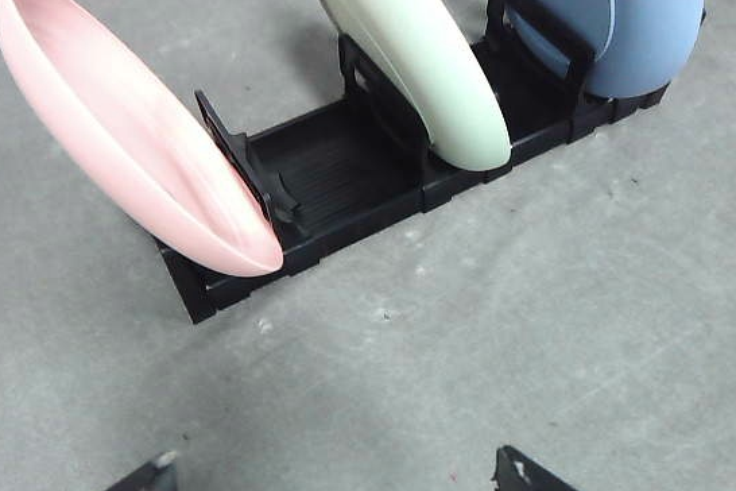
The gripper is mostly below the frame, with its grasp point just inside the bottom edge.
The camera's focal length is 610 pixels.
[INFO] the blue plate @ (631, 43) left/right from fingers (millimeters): 184 to the right
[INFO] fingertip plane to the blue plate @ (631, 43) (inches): 12.6
